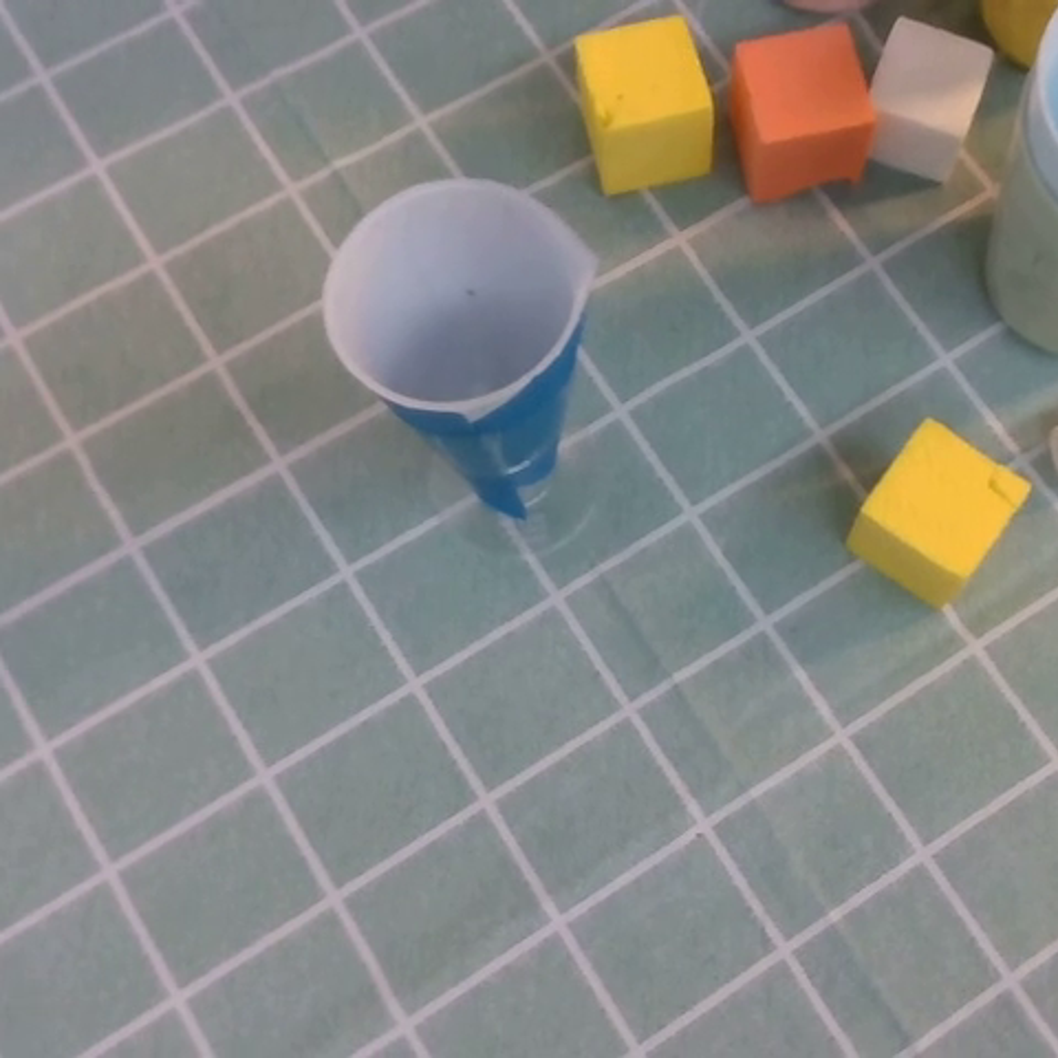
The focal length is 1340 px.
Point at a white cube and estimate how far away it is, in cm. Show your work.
Position in the image: (926, 93)
Edges: (871, 83), (973, 119)
Span in the image = √((973 − 871)² + (119 − 83)²) = 108 px
Real span ≈ 3.3 cm
Distance = focal length × real span / span in the image = 1340 × 3.3 / 108 = 40.9 cm
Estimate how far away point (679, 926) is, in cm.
37.0
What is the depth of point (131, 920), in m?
0.37
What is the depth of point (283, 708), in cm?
38.4
